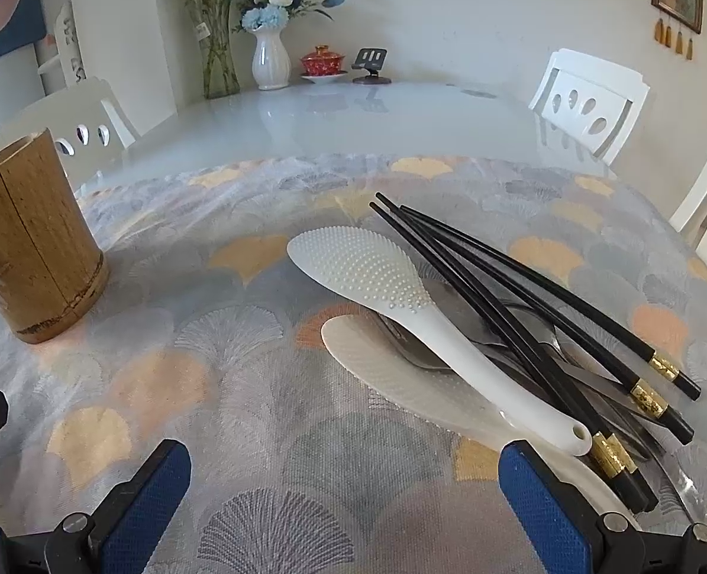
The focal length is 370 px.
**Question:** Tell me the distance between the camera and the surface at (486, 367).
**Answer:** 14.0 centimetres

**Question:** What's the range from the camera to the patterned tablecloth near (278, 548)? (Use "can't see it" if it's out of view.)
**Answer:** 9.6 centimetres

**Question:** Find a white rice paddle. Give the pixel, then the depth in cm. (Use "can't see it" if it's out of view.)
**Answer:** (397, 311), 15.5 centimetres

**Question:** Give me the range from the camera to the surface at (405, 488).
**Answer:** 11.3 centimetres

